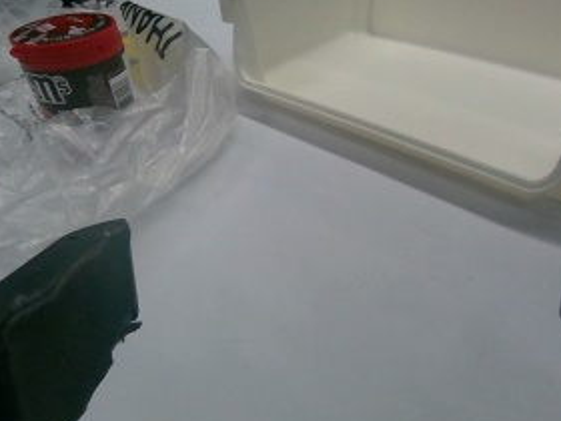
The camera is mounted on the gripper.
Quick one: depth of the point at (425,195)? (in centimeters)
Somewhere near 25.5cm.
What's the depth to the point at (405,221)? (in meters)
Roughly 0.239m from the viewpoint.
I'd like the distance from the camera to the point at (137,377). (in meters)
I'd say 0.180m.
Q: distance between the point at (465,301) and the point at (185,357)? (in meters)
About 0.128m apart.
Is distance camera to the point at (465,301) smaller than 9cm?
No
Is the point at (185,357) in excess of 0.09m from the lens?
Yes
